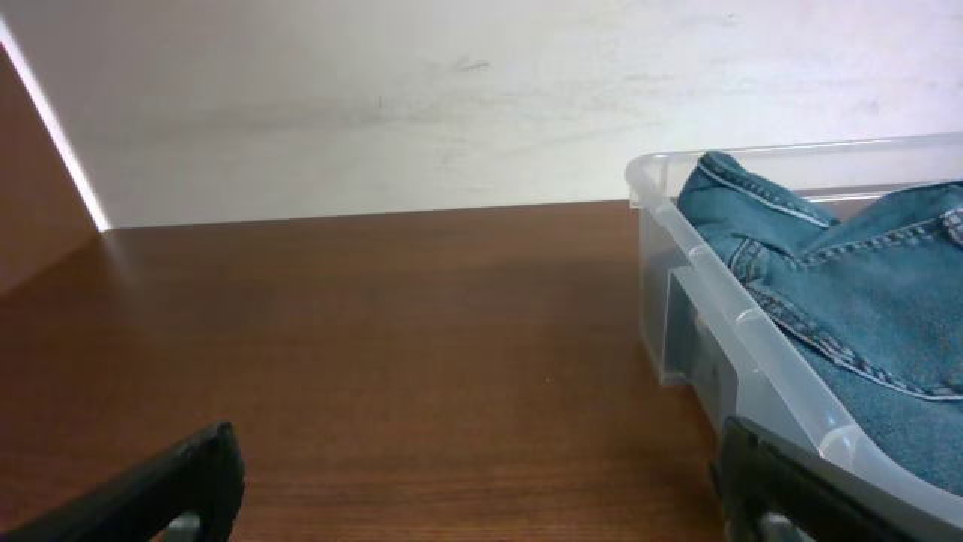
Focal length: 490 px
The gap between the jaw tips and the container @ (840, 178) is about 36.4cm.
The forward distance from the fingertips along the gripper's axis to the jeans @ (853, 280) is 16.7cm.
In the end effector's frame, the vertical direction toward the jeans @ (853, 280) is down.
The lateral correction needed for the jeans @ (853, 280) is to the right.
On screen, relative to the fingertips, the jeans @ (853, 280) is higher.
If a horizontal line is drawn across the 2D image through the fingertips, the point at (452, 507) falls below it.
